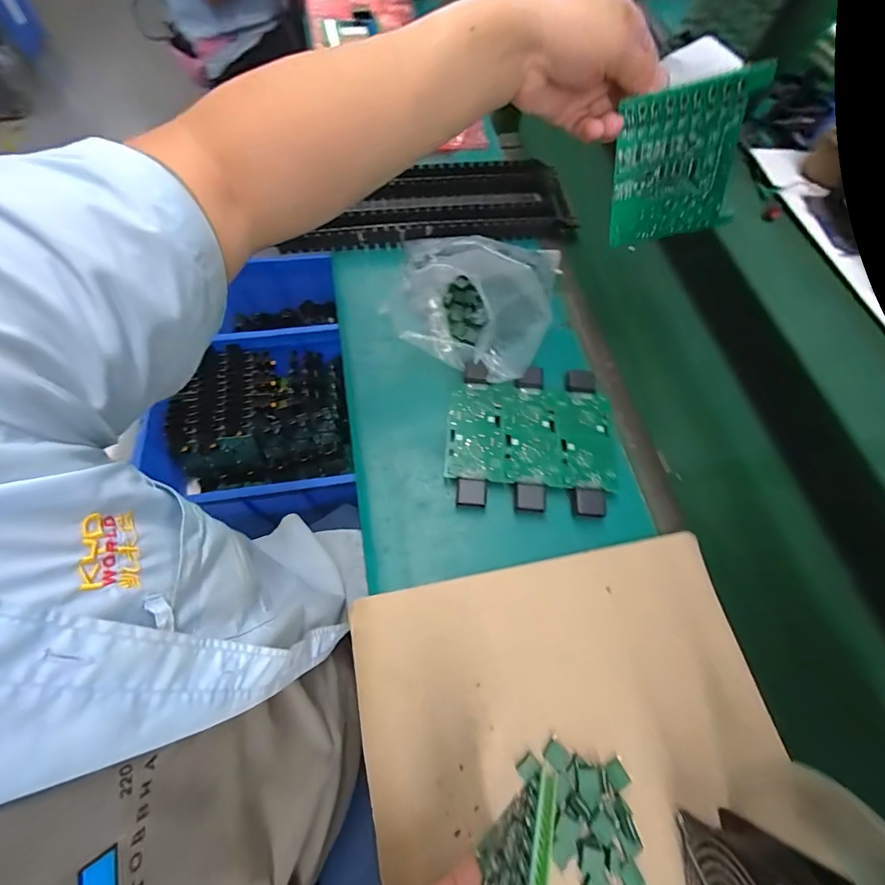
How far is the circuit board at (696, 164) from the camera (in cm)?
35.9
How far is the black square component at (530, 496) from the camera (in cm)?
42.1
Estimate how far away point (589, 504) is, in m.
0.418
